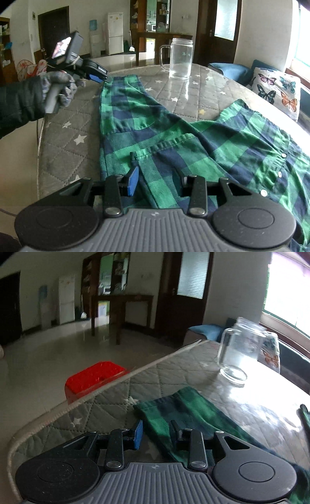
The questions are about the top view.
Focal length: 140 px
Question: The surface at [263, 69] and the grey quilted star-print table cover at pixel [68, 136]: which is further from the camera?
Answer: the surface at [263, 69]

Question: Check the photo: how much farther is the surface at [96, 79] than the green-and-navy plaid flannel shirt at pixel [193, 140]?
Answer: 148 mm

Question: Does the surface at [114, 40] lie farther from the camera than the surface at [205, 78]?
Answer: yes

Question: Give me the depth of the surface at [103, 33].
Answer: 3621 mm

